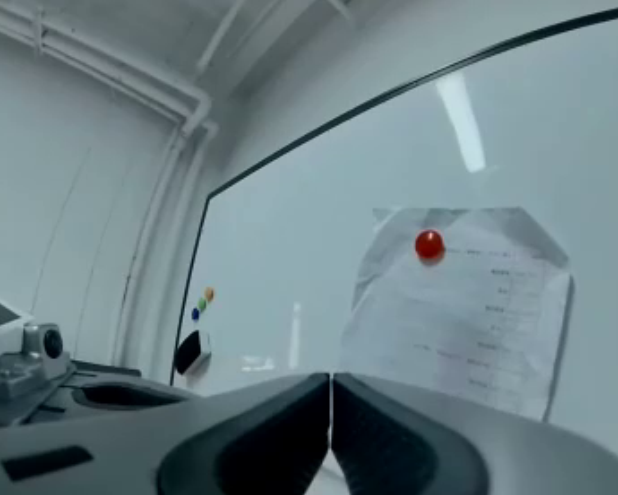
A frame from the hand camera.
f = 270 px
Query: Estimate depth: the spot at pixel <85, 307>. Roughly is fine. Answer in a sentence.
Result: I'd estimate 4 ft.
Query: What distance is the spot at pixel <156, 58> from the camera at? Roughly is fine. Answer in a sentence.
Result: That's 5 ft.
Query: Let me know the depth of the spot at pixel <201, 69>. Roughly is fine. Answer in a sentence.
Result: The depth is 5 ft.
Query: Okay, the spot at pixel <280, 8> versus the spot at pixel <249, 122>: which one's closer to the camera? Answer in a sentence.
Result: The spot at pixel <280, 8> is the nearer one.
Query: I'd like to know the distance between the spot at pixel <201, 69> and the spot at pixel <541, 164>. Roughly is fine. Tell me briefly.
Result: Estimated: 7 ft.
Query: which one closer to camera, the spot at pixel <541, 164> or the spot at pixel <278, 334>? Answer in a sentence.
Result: The closer one is the spot at pixel <541, 164>.
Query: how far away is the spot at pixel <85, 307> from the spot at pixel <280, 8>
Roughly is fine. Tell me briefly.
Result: Somewhere around 7 ft.
